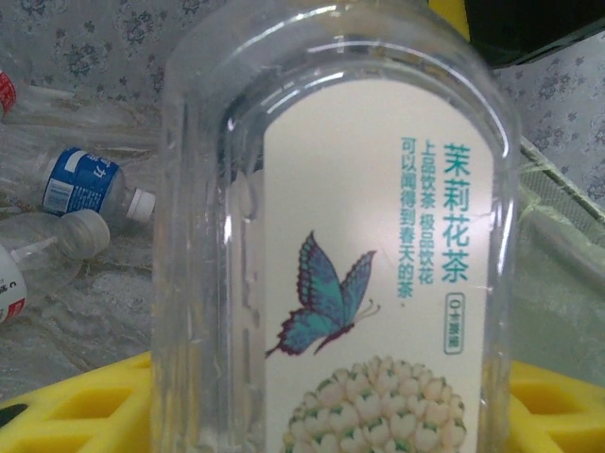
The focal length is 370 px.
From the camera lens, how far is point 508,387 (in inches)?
2.59

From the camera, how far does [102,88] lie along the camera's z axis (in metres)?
0.532

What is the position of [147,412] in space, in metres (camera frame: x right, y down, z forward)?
(-0.029, 0.034, 0.067)

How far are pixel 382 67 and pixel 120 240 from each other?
37.5cm

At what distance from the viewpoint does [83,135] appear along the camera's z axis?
44.4 centimetres

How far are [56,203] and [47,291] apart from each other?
0.257 ft

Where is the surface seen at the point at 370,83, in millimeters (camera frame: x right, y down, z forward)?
(10, -22, 57)

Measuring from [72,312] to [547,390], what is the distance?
335 mm

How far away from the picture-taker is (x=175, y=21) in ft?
1.698

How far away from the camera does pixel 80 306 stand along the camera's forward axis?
0.308 m

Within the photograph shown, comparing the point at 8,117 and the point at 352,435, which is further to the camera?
the point at 8,117

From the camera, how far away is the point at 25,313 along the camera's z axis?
28.2cm

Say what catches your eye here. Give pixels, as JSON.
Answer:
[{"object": "smooth clear bottle", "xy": [340, 236]}]

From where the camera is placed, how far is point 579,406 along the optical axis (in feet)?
0.202

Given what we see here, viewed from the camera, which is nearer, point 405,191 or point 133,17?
point 405,191

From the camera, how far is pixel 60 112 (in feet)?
1.473

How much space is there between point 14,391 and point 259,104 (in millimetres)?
297

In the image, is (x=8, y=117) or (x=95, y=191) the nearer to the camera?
(x=95, y=191)
